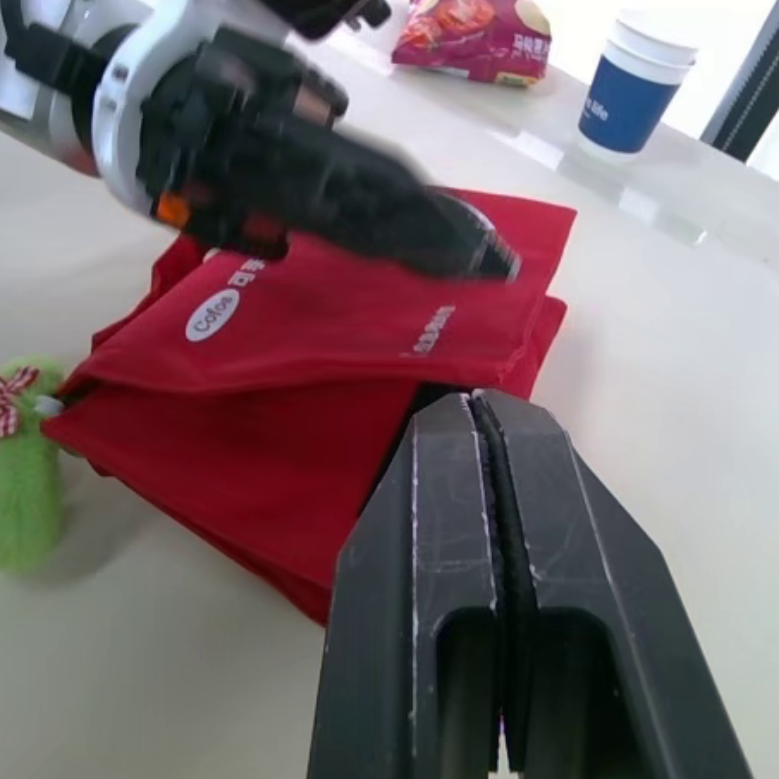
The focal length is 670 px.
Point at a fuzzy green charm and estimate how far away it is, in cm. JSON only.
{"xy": [18, 487], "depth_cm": 21.8}
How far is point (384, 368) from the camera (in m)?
0.219
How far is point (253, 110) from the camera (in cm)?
19.2
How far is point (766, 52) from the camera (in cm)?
77.0
